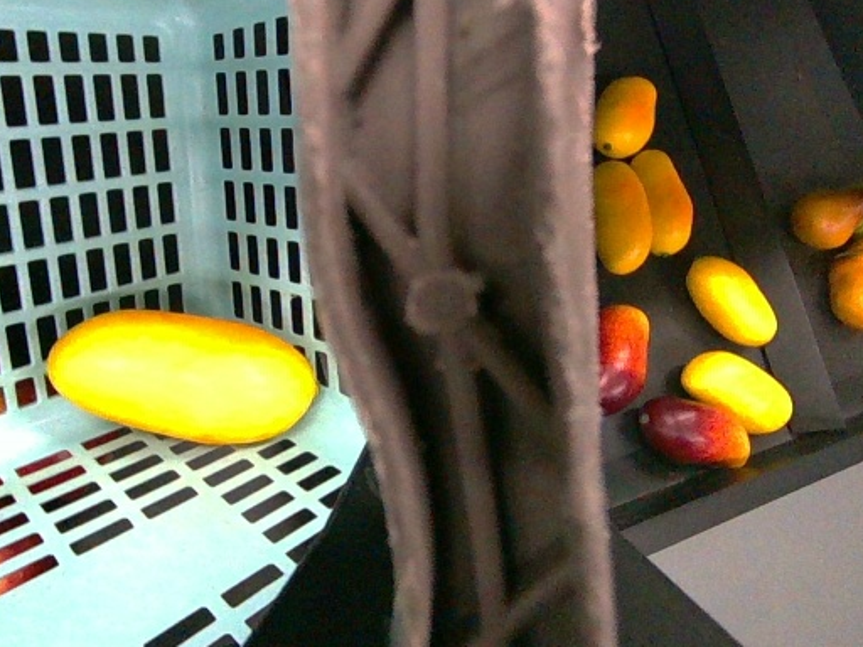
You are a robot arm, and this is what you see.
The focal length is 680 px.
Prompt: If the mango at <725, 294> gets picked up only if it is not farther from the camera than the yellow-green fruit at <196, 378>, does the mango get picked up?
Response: No

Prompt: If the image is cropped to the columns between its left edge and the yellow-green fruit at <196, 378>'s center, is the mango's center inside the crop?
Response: No

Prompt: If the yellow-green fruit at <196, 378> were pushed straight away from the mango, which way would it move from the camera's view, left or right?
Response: Left

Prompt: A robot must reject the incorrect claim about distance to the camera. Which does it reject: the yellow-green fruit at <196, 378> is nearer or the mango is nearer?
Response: The mango is nearer

